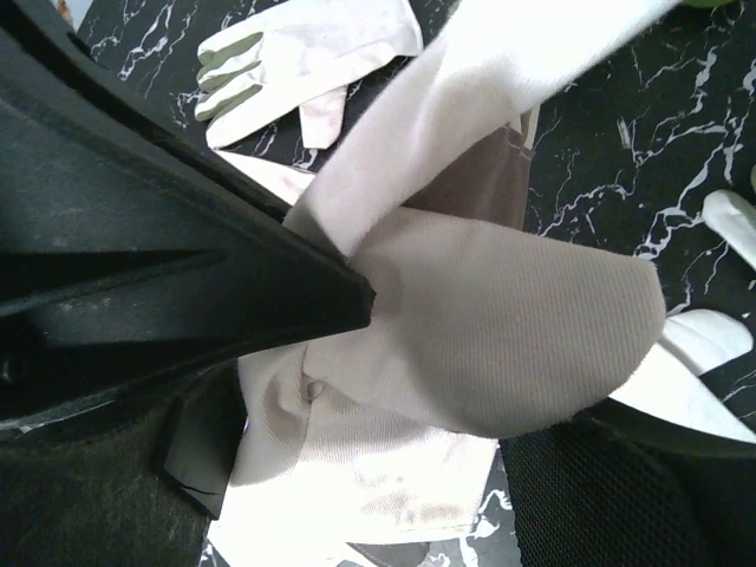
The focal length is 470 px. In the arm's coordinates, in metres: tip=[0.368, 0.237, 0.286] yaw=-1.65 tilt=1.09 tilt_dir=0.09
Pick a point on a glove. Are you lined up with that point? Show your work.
Glove: at (292, 56)
Spot straight below the gripper: (371, 349)
Error right in the picture ~ -0.164 m
Error up in the picture ~ 0.316 m
Picture right, in the arm's axes = (cos(yaw), sin(yaw)) = (cos(-1.65), sin(-1.65)) = (-0.079, -0.997)
Picture up, in the arm's axes = (-sin(yaw), cos(yaw)) = (0.997, -0.079)
Move = error right * picture right + error up * picture up = -0.164 * (-0.079, -0.997) + 0.316 * (0.997, -0.079) = (0.328, 0.139) m
New position = tip + move = (0.368, 0.237) + (0.328, 0.139) = (0.696, 0.376) m
Distance to move = sqrt(0.328**2 + 0.139**2) = 0.356 m
Lined up (within 0.02 m)? 0.356 >= 0.02, so no
